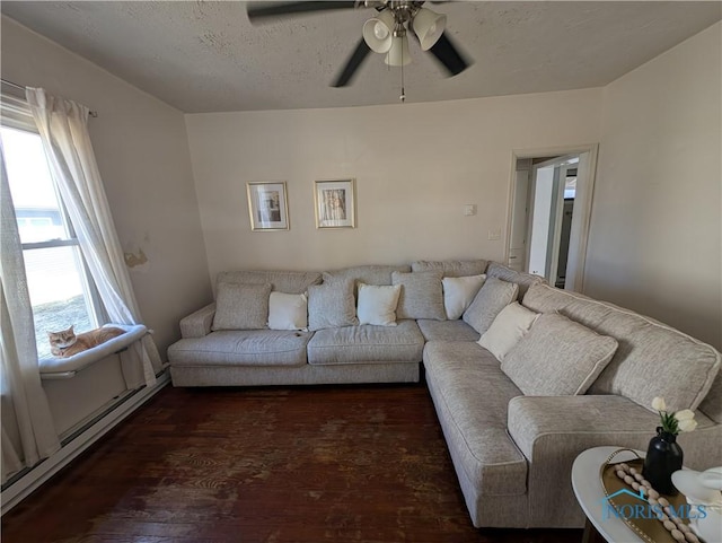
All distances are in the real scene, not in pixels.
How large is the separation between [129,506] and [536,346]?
7.76 feet

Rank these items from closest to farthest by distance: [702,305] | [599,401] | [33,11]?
[599,401] → [33,11] → [702,305]

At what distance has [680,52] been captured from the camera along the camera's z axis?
193 cm

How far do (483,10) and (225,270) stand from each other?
126 inches

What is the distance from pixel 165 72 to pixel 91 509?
9.37 ft

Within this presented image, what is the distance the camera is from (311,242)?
10.3 ft

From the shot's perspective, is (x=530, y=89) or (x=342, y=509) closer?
(x=342, y=509)

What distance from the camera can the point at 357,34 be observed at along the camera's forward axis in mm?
1711

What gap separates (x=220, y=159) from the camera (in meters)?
2.99

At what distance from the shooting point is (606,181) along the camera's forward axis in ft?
8.77

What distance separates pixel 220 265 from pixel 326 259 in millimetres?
1267

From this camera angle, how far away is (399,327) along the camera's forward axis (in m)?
2.44

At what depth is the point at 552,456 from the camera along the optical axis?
3.56ft

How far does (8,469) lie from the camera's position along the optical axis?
1.41m

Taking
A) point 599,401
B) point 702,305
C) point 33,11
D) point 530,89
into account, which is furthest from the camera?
point 530,89

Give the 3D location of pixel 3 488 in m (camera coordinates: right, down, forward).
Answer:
(-1.86, 1.13, 1.42)

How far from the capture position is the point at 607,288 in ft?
8.86

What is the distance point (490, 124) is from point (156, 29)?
282cm

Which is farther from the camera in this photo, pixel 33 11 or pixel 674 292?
pixel 674 292

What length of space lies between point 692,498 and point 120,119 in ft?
12.3

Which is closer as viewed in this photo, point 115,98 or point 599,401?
point 599,401

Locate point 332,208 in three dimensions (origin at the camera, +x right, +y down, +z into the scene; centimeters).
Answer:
(-32, -70, 304)

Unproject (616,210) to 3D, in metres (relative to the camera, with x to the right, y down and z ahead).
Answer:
(2.40, -0.57, 2.56)
